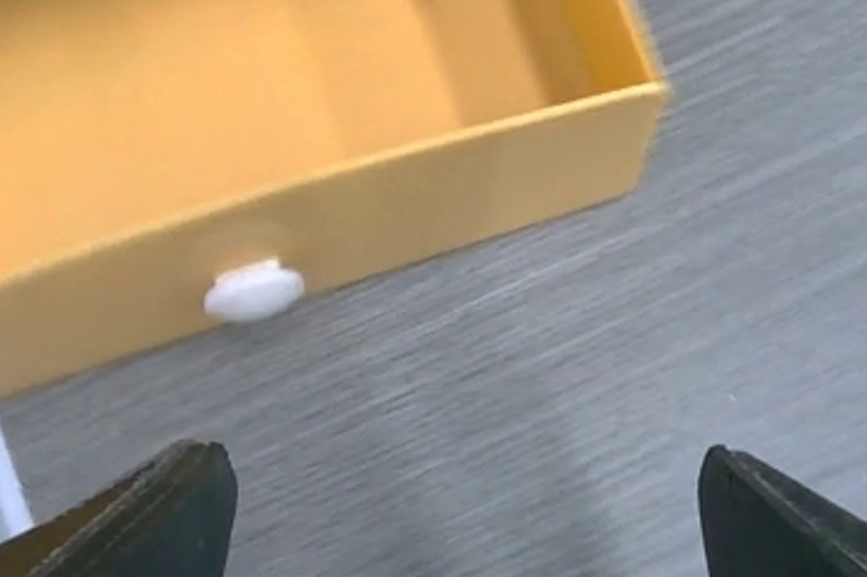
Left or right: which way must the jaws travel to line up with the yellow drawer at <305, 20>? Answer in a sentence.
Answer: With respect to the fingers, the yellow drawer at <305, 20> is located on the left.
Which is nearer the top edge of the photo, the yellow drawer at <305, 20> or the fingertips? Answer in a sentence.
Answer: The yellow drawer at <305, 20> is closer to the top edge than the fingertips.
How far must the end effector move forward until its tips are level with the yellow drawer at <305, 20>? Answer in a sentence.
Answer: The forward offset of the yellow drawer at <305, 20> from the gripper's fingertips along the gripper's axis is 15 cm.
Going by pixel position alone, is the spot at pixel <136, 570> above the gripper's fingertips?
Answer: No.
